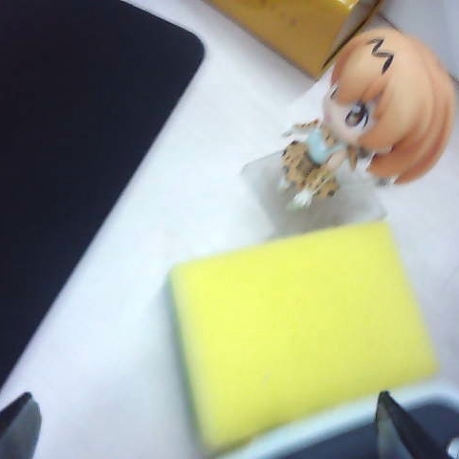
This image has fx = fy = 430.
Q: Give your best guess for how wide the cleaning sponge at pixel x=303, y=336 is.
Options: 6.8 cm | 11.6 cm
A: 6.8 cm
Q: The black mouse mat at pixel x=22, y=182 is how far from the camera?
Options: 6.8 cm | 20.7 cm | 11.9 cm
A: 20.7 cm
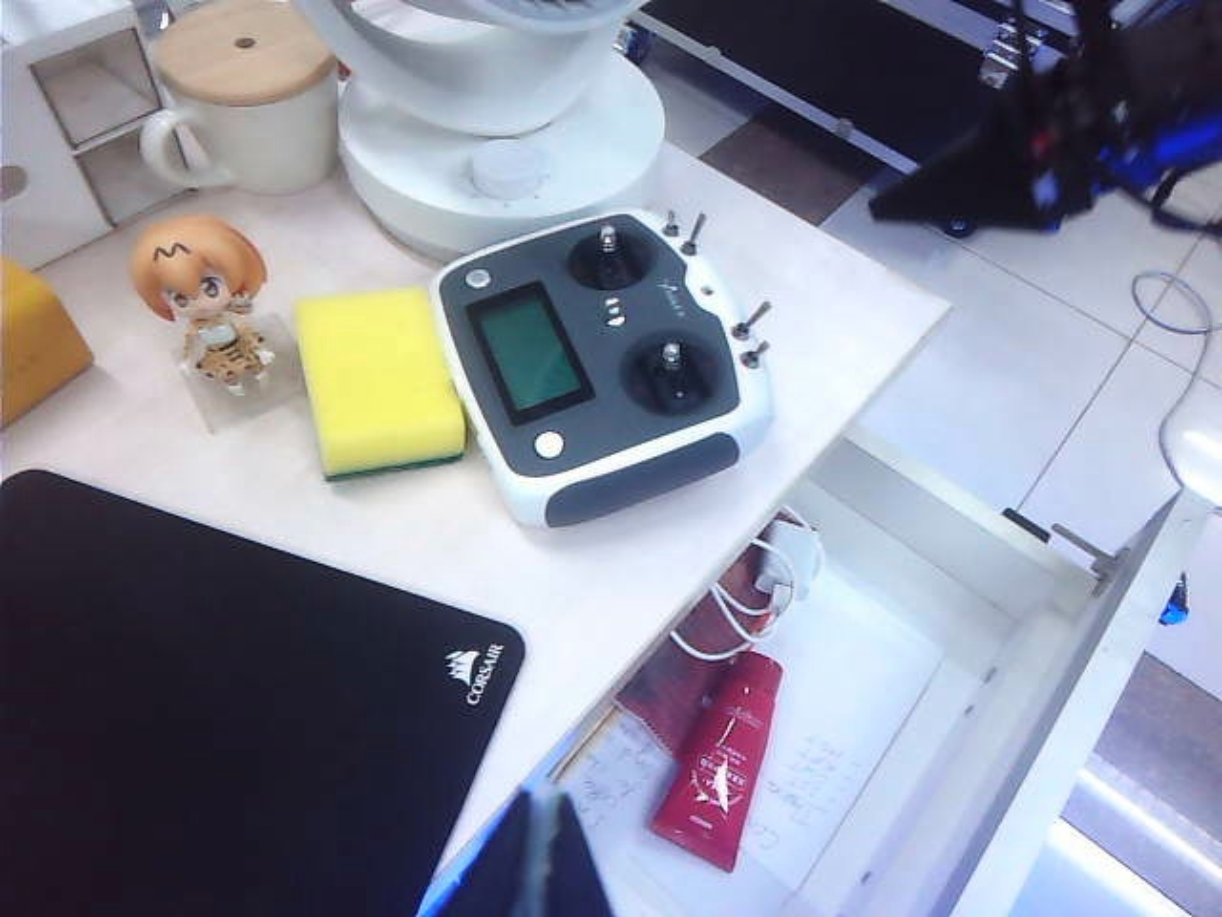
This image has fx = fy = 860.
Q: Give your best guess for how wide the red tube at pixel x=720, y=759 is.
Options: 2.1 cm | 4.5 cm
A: 4.5 cm
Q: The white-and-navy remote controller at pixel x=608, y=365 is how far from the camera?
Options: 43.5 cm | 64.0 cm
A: 43.5 cm
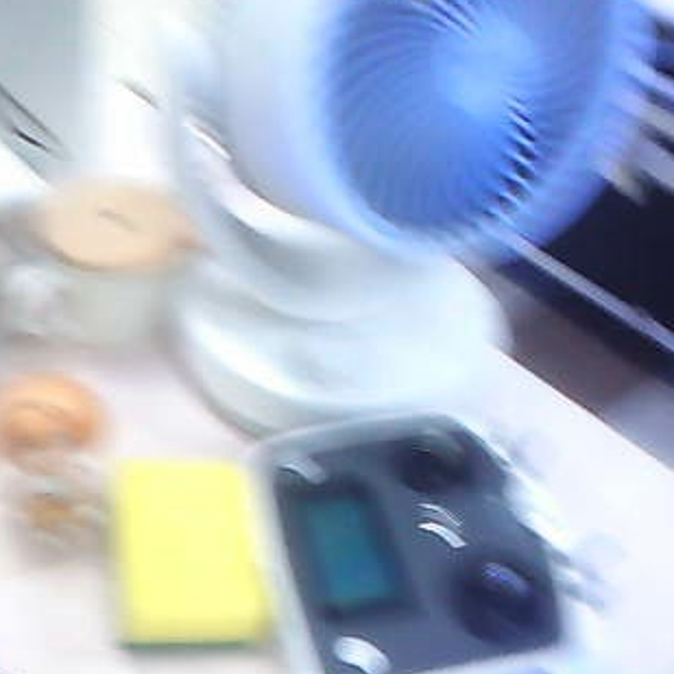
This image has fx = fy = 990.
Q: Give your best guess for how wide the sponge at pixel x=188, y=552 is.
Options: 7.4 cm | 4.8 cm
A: 7.4 cm
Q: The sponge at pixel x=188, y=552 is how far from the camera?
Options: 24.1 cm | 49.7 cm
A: 49.7 cm
